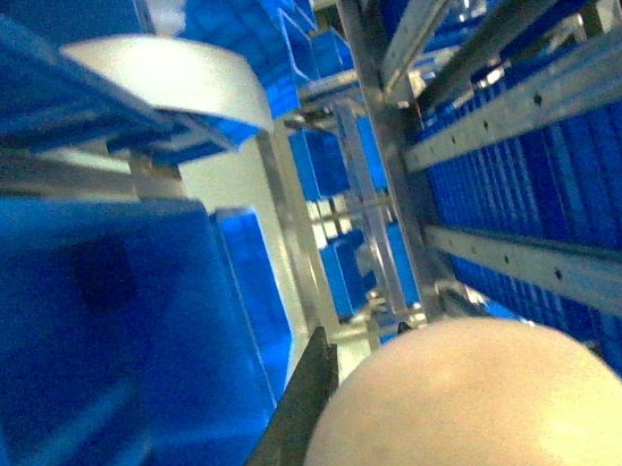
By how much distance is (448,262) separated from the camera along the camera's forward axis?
93.7cm

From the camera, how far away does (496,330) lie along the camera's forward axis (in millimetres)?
86

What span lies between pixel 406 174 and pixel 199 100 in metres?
0.564

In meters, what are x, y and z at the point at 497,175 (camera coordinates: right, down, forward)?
(0.236, -0.073, 0.578)

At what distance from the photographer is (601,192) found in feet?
1.253

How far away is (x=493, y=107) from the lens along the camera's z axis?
1.596 feet

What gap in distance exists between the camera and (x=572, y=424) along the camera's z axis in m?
0.072

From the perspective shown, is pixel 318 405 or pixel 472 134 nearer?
pixel 318 405

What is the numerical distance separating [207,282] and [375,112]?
56.3 cm

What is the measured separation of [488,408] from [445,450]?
1.0cm

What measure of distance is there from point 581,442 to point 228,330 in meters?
0.556

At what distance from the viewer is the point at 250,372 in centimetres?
59.1

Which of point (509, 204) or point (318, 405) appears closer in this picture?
point (318, 405)

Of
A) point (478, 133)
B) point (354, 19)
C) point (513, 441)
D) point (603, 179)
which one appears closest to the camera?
point (513, 441)

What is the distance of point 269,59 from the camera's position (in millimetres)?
633

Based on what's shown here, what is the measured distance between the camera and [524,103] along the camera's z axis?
0.419 m

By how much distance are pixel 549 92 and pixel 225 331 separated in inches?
17.85

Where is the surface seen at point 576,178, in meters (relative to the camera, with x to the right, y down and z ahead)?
(0.239, -0.049, 0.411)

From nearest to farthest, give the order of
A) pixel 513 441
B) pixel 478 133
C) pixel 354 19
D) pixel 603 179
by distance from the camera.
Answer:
pixel 513 441, pixel 603 179, pixel 478 133, pixel 354 19

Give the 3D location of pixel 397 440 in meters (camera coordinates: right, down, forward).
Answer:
(0.014, 0.035, 0.075)

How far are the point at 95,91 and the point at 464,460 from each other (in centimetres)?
37.9

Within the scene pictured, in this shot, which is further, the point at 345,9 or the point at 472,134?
the point at 345,9

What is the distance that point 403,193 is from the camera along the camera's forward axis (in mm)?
984
